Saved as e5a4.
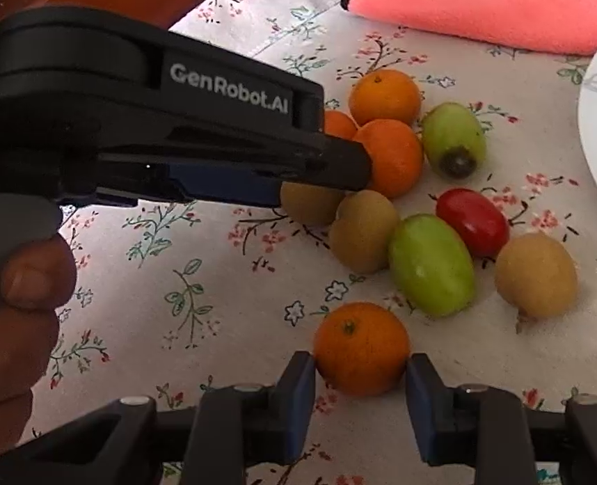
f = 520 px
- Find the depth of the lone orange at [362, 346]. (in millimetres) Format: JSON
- {"estimate_mm": 139}
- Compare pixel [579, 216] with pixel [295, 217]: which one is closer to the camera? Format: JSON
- {"estimate": "pixel [579, 216]"}
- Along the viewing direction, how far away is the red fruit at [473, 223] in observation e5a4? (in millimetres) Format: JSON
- {"estimate_mm": 178}
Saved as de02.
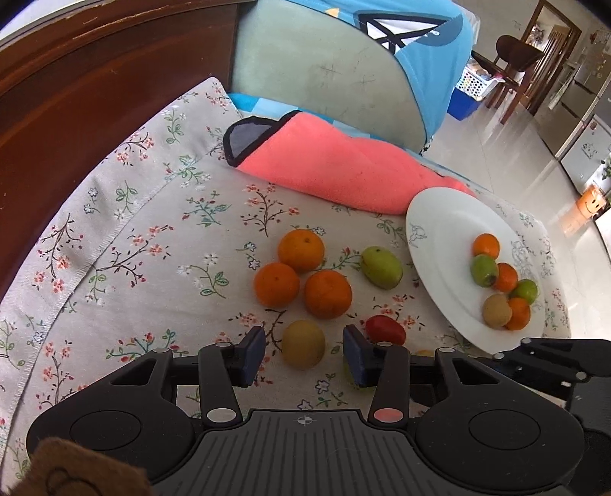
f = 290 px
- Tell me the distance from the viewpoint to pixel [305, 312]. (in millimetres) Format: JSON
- {"estimate_mm": 199}
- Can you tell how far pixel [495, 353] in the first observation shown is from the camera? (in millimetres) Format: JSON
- {"estimate_mm": 161}
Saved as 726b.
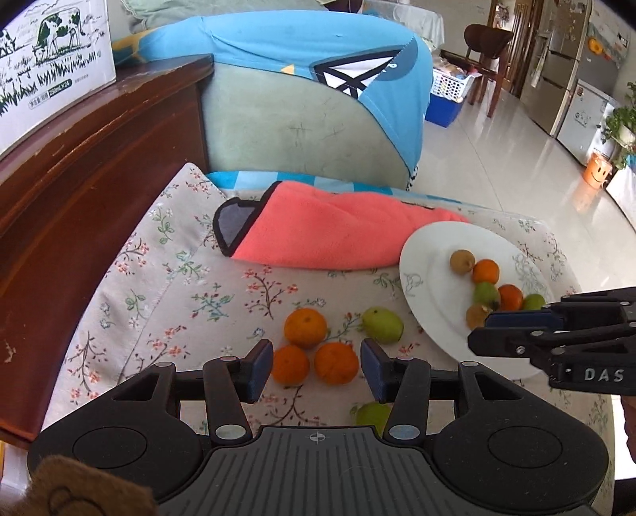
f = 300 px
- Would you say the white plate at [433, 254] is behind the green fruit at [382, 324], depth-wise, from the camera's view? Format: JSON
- {"estimate": true}
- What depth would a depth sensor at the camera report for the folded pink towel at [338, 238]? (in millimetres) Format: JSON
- {"estimate_mm": 294}
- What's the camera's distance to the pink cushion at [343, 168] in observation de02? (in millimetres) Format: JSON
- {"estimate_mm": 261}
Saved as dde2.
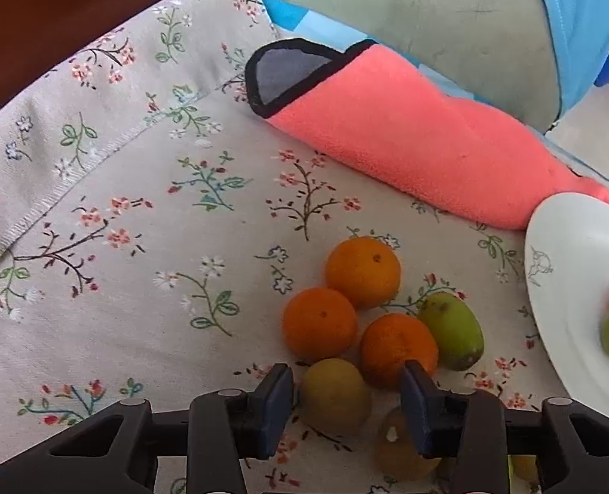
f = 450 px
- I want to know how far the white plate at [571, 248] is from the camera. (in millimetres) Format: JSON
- {"estimate_mm": 258}
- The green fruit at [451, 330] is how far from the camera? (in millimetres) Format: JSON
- {"estimate_mm": 181}
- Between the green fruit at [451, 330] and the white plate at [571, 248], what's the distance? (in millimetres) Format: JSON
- {"estimate_mm": 141}
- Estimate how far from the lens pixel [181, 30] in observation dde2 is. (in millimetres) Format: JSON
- {"estimate_mm": 258}
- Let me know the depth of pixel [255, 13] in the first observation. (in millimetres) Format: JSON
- {"estimate_mm": 353}
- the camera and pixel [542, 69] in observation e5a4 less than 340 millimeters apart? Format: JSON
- {"estimate": true}
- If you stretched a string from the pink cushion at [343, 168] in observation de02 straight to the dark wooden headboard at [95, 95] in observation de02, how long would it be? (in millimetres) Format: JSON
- {"estimate_mm": 237}
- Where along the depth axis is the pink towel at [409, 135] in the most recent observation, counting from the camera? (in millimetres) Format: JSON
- {"estimate_mm": 250}
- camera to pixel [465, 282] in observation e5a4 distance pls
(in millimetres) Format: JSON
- {"estimate_mm": 164}
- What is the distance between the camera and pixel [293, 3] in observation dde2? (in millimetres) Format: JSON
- {"estimate_mm": 395}
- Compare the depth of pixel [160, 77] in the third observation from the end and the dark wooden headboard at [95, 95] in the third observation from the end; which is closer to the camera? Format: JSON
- {"estimate": "dark wooden headboard at [95, 95] in the third observation from the end"}
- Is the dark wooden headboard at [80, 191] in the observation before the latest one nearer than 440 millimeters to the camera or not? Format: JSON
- {"estimate": true}
